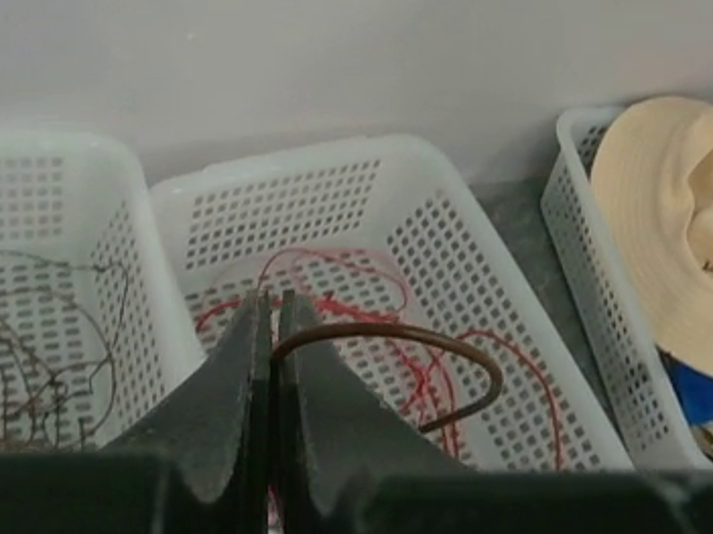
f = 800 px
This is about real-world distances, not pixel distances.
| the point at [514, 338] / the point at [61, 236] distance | 350 mm |
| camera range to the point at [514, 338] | 616 mm |
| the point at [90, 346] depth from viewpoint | 564 mm |
